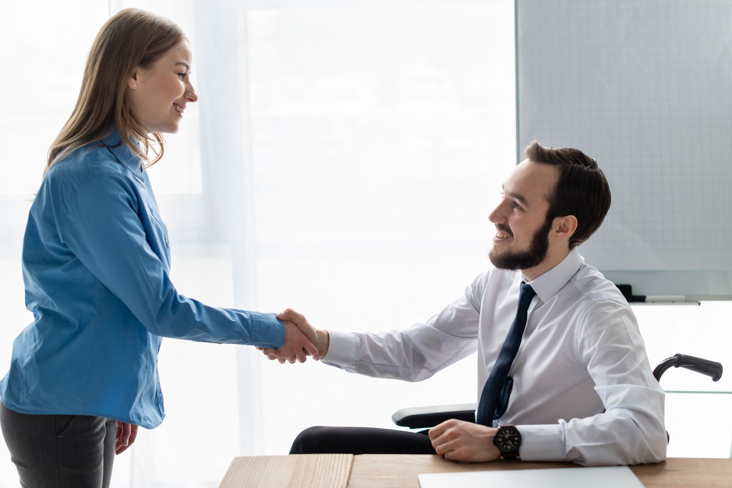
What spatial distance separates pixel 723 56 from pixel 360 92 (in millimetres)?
1326

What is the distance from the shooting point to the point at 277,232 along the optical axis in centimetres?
239

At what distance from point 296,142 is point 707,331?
71.1 inches

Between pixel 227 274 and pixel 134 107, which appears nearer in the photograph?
pixel 134 107

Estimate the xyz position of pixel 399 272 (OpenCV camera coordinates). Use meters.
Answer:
(0.14, 0.12, 2.38)

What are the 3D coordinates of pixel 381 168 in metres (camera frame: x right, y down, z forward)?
(0.06, -0.31, 2.34)

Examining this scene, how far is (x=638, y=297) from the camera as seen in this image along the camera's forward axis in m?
2.08

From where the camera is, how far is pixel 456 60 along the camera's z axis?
7.53 feet

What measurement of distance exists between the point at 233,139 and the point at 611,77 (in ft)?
4.80

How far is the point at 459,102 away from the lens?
2311mm

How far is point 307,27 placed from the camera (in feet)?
7.59

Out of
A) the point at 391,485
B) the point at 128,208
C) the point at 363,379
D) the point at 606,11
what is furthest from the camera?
the point at 363,379

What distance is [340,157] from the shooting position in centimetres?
235

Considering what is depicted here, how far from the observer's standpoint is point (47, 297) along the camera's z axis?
122cm

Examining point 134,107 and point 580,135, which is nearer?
point 134,107

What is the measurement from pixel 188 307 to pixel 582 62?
163 cm

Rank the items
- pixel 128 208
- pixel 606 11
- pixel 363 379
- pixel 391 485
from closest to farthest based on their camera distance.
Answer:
pixel 391 485 < pixel 128 208 < pixel 606 11 < pixel 363 379

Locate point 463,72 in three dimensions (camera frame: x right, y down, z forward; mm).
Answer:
(390, -687, 2299)

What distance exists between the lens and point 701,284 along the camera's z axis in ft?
6.77

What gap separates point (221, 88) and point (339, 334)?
121 cm

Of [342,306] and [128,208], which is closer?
[128,208]

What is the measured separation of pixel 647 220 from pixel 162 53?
1.71m

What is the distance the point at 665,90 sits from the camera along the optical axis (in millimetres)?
2057
